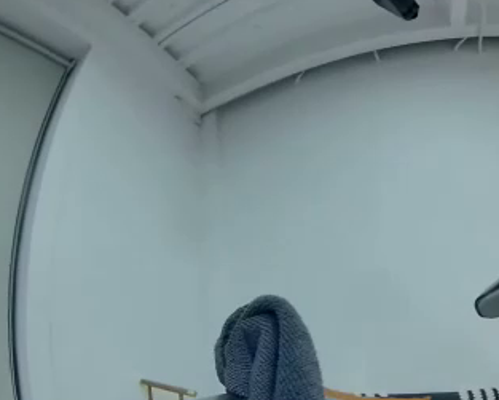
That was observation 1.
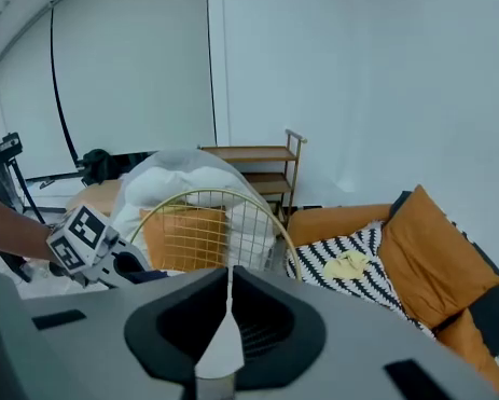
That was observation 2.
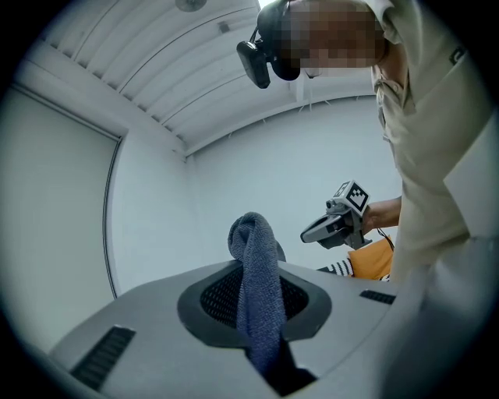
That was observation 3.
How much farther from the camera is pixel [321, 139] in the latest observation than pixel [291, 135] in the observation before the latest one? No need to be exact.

0.2 metres

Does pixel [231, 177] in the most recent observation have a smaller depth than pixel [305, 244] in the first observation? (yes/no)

No

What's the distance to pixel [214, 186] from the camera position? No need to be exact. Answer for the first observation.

1.8 metres

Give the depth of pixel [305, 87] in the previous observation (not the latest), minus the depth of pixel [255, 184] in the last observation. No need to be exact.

-0.4 metres

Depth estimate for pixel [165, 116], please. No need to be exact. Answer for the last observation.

1.1 metres

